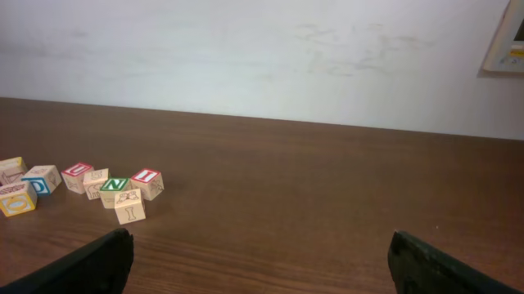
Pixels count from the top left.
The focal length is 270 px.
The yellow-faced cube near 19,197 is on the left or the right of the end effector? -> left
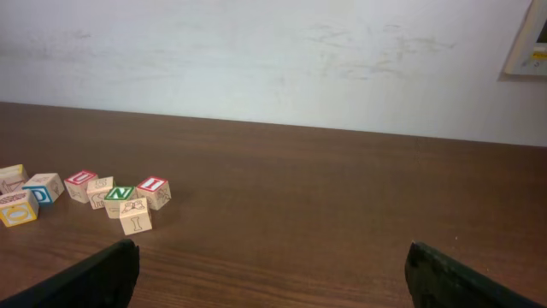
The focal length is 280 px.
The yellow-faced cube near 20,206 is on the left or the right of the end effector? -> left
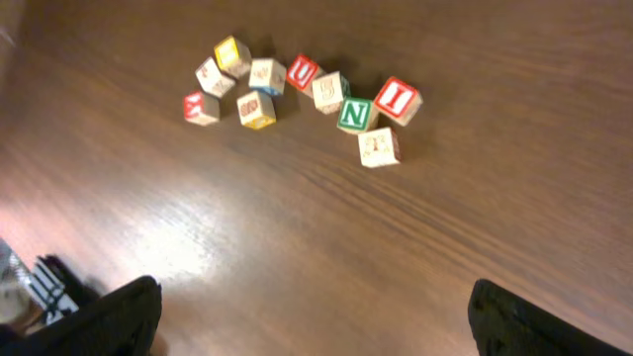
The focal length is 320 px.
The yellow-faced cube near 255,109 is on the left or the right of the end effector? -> left
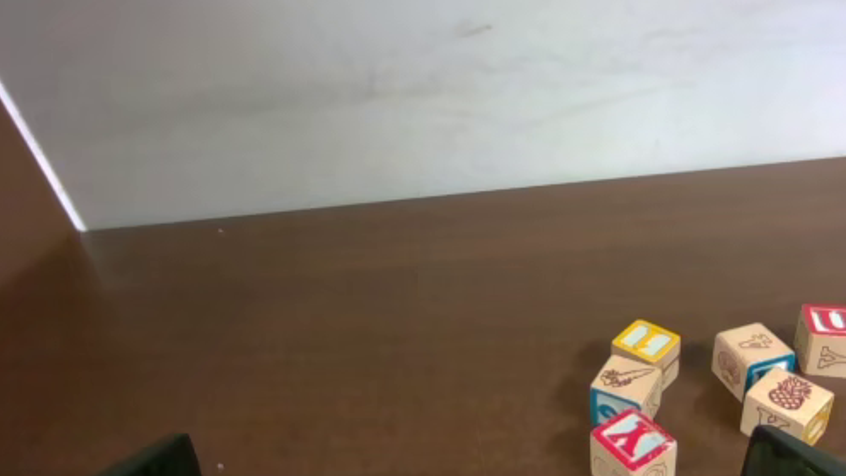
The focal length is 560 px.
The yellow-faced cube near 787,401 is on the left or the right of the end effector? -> right
